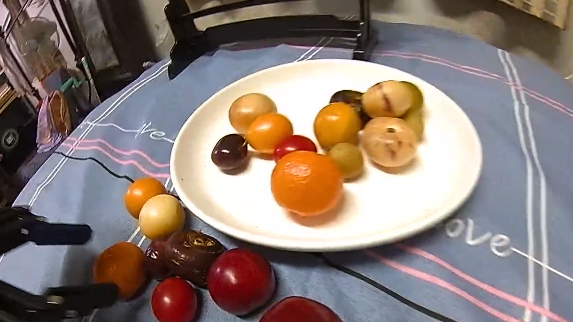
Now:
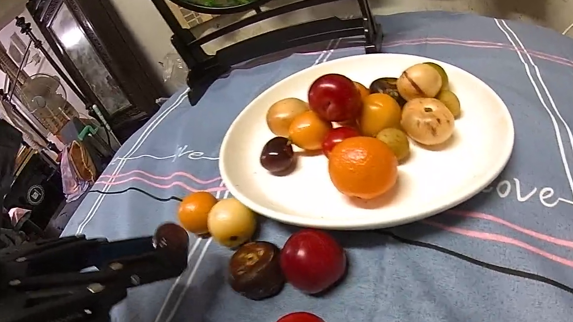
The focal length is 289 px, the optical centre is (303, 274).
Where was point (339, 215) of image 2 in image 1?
[272, 230]
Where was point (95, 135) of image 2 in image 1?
[77, 88]
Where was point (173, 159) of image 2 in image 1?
[135, 134]
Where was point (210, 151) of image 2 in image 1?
[172, 132]
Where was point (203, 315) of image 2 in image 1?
[131, 305]
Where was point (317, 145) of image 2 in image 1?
[270, 149]
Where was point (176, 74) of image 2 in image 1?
[167, 41]
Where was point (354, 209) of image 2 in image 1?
[290, 224]
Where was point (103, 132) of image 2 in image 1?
[86, 86]
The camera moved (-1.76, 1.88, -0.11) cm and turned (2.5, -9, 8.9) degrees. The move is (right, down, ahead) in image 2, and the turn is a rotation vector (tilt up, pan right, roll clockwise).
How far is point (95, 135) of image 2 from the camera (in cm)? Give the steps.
In image 1: (77, 88)
Lens distortion: too large to triangulate
Depth ≈ 138.5 cm
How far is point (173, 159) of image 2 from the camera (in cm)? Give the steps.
In image 1: (135, 134)
Lens distortion: too large to triangulate
Depth ≈ 34.4 cm
